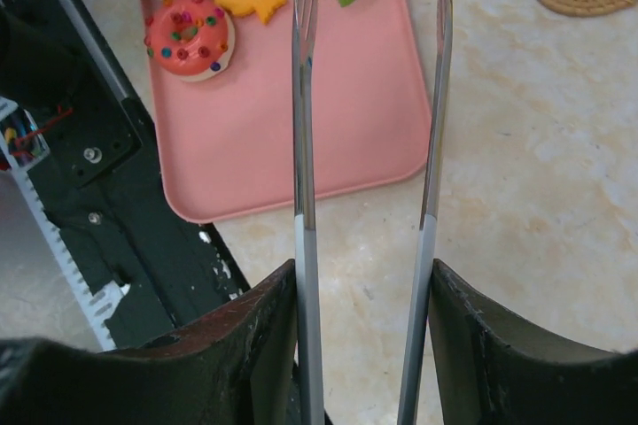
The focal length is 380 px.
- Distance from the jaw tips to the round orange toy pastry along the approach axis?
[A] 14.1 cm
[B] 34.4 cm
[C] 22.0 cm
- C
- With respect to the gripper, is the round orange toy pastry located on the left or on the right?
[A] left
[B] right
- A
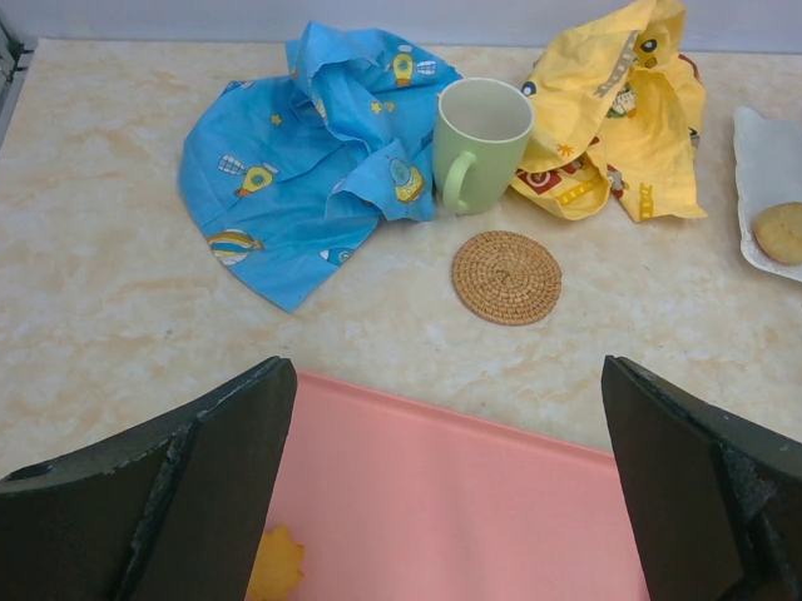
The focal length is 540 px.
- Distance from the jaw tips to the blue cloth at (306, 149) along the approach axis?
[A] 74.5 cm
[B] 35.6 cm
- B
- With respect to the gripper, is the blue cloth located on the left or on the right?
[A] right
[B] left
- B
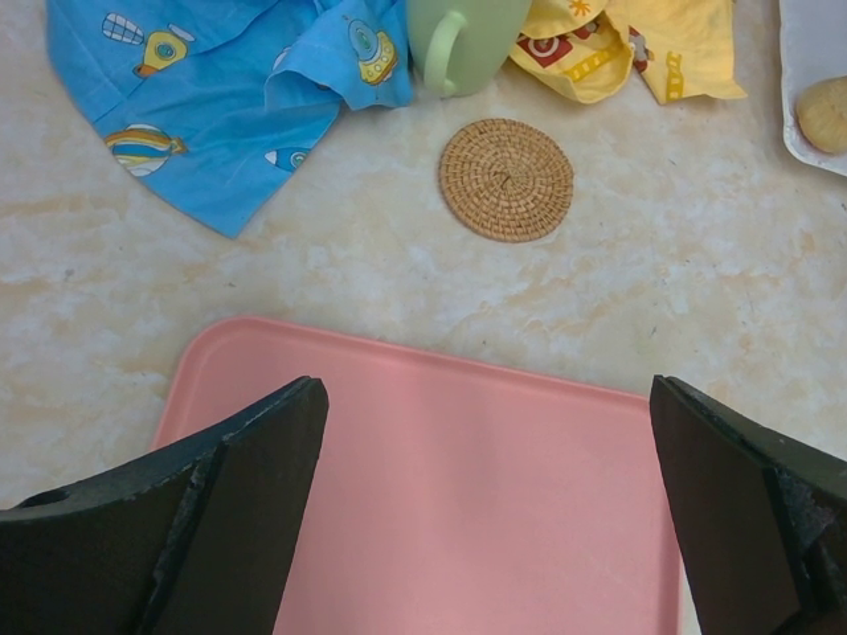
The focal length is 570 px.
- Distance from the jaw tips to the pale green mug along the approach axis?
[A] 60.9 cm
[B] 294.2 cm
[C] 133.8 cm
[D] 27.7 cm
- D
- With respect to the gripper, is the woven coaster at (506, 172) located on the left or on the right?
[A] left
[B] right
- B
